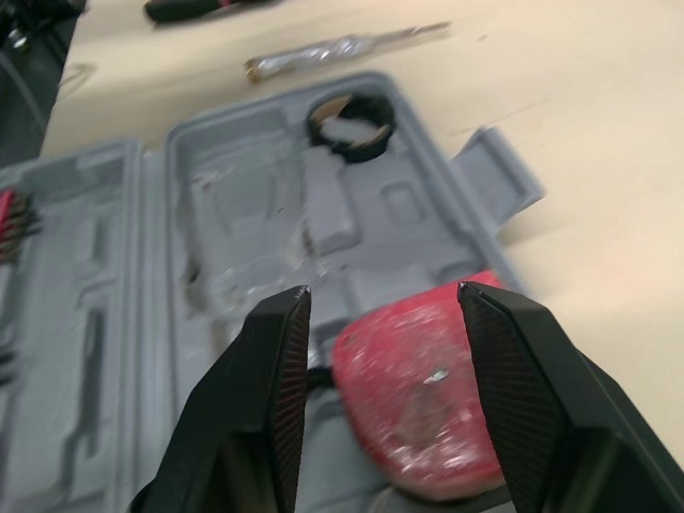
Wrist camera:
Which is closer: the surface at (131, 325), the surface at (369, 152)? Answer: the surface at (131, 325)
How much deeper does the surface at (328, 115) sit in the image than the surface at (89, 385) (meters)? Answer: 0.074 m
is the surface at (416, 184) further away than 0.4 m from cam Answer: no
Estimate the distance that separates the surface at (416, 184) and the surface at (131, 325). Answer in meters. Answer: 0.127 m
At what distance from the camera does the surface at (418, 133) appear (meters)? Answer: 0.194 m
What depth would a depth sensor at the camera report for the surface at (276, 336) (meters)? Answer: 0.075 m
Kindly provide the distance between the surface at (418, 133) and the surface at (369, 152). Answer in meters. Answer: 0.024 m
If I drew a straight line from the surface at (276, 336) to the surface at (89, 385), how long would it be (meters)? Answer: 0.104 m
